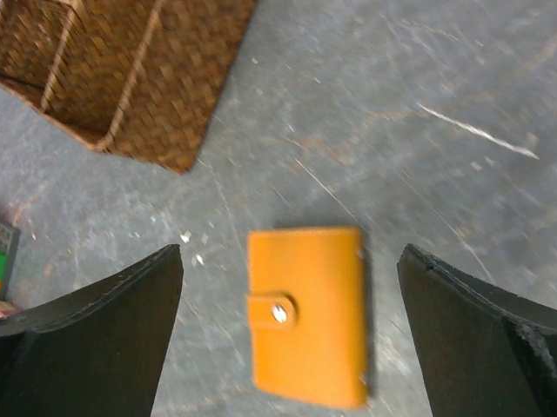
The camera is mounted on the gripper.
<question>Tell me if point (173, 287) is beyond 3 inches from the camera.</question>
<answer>Yes.</answer>
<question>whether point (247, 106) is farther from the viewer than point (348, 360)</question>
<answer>Yes.</answer>
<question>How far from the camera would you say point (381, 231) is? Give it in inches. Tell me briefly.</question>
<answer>8.9 inches, roughly.</answer>
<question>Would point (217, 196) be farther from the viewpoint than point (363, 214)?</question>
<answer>Yes.</answer>
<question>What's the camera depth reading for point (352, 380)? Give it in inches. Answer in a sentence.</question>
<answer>It's roughly 8.3 inches from the lens.</answer>
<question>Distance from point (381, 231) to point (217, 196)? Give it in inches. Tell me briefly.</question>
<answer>Somewhere around 5.5 inches.</answer>
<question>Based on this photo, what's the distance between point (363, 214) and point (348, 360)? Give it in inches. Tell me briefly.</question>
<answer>roughly 3.5 inches</answer>
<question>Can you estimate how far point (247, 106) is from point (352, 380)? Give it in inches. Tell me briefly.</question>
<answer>roughly 8.2 inches</answer>
